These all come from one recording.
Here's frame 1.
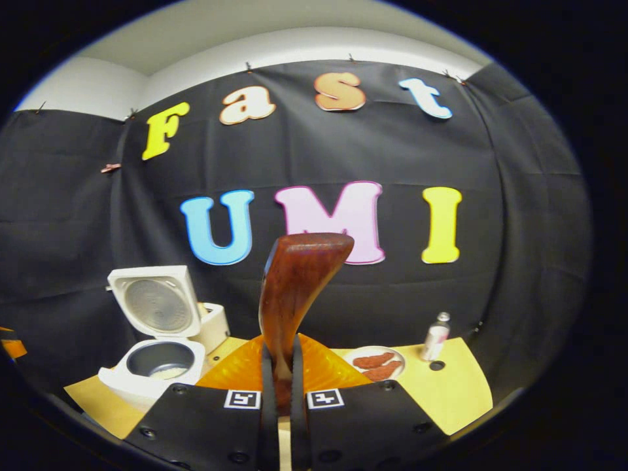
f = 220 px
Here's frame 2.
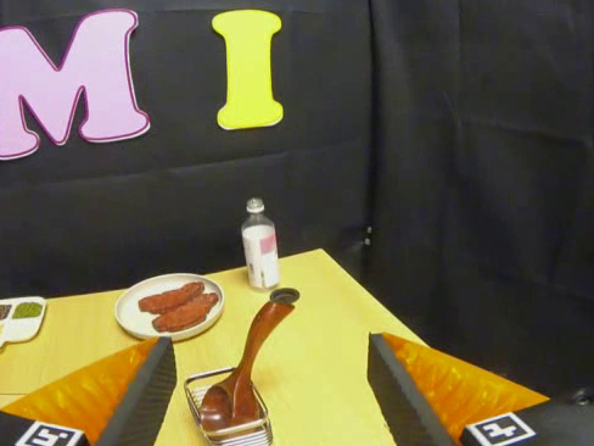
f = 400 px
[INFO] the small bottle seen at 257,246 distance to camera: 0.679 m.
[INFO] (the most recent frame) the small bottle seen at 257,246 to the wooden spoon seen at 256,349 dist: 0.302 m.
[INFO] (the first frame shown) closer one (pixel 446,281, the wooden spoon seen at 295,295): The wooden spoon seen at 295,295.
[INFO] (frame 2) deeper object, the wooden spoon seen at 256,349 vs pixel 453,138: Pixel 453,138.
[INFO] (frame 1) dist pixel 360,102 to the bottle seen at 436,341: 0.963 m.
